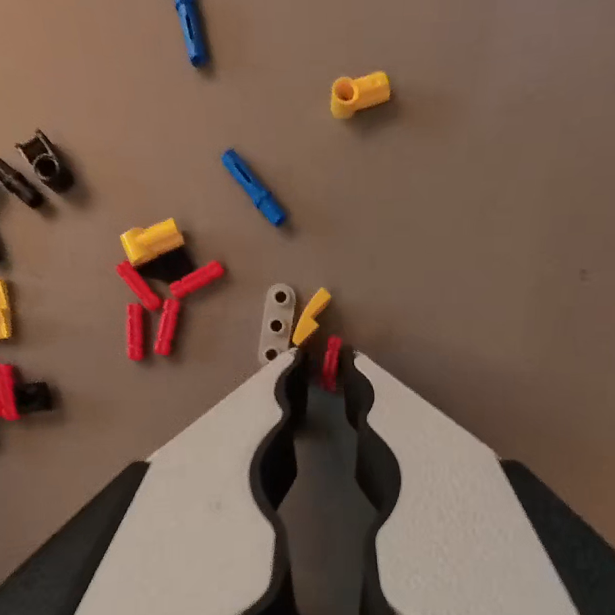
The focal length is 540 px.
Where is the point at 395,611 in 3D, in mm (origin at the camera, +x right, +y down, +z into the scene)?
(11, 39, 62)

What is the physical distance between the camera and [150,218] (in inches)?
6.44

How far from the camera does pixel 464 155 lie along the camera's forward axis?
0.166 meters

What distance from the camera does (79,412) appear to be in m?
0.153

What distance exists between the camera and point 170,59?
0.566 ft

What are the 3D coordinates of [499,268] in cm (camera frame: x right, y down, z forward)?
(5.5, -0.9, 15.9)

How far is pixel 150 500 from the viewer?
0.276 ft

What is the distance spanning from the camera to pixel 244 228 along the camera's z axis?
0.162m

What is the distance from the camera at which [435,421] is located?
0.102m

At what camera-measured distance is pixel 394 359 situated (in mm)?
154

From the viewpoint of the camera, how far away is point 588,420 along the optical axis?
0.490 ft
